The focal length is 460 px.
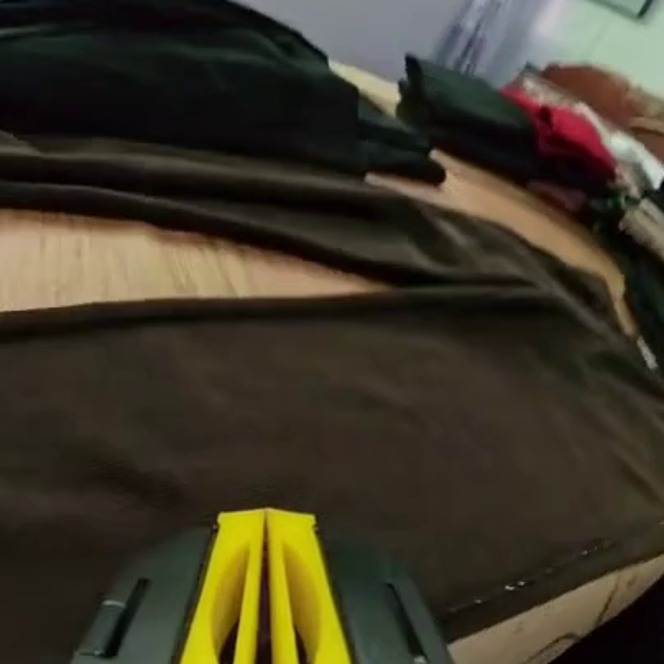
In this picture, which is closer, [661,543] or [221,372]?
[221,372]

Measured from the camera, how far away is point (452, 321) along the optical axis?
1.553 feet

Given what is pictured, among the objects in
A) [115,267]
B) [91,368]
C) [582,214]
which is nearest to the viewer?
[91,368]

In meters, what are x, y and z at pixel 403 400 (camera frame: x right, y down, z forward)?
(0.054, 0.049, 0.351)

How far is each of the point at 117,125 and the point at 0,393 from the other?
423 millimetres

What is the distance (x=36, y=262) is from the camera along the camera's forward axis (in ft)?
1.100

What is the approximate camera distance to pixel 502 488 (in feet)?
1.072

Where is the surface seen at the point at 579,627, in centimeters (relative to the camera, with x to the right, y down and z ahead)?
(25.8, 25.6, 36.1)

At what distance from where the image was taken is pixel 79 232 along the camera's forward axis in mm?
384

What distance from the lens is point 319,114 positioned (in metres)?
0.703

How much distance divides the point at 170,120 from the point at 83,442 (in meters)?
0.475

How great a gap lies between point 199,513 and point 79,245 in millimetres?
272

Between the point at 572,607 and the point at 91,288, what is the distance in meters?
0.467

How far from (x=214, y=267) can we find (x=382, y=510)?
0.827ft

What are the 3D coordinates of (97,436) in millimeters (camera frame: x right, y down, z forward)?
(-124, 49, 223)

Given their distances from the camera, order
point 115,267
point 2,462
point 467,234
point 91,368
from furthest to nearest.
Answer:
point 467,234
point 115,267
point 91,368
point 2,462

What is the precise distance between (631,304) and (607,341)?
44.8cm

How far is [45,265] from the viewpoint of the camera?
336mm

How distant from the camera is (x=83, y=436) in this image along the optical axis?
0.220 meters

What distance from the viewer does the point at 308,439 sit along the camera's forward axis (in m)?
0.282

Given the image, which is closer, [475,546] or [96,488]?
[96,488]

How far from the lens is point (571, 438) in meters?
0.425

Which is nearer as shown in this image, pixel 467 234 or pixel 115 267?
pixel 115 267
